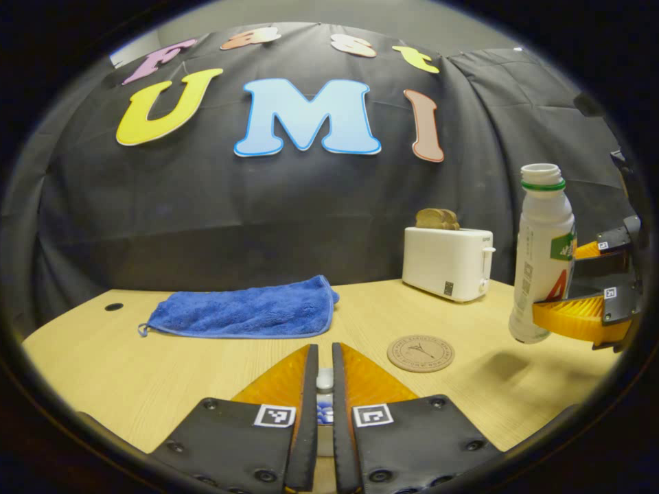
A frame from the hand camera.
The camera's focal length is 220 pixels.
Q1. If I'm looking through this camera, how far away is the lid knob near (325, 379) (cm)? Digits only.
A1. 9.3

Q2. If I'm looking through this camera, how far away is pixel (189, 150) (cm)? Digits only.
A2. 47.3

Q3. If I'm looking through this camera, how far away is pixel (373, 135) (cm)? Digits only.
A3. 60.2

